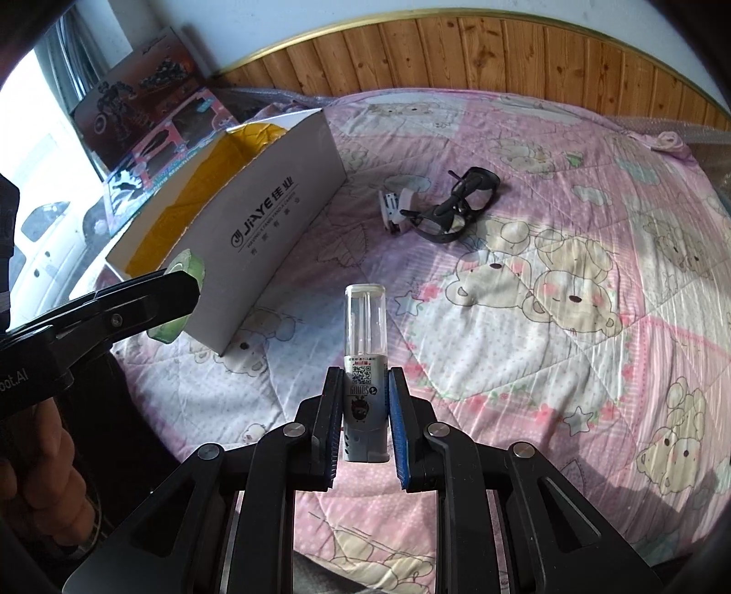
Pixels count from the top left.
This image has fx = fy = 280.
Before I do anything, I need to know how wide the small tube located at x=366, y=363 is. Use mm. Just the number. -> 17
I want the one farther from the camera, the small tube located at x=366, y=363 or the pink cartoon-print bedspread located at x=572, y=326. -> pink cartoon-print bedspread
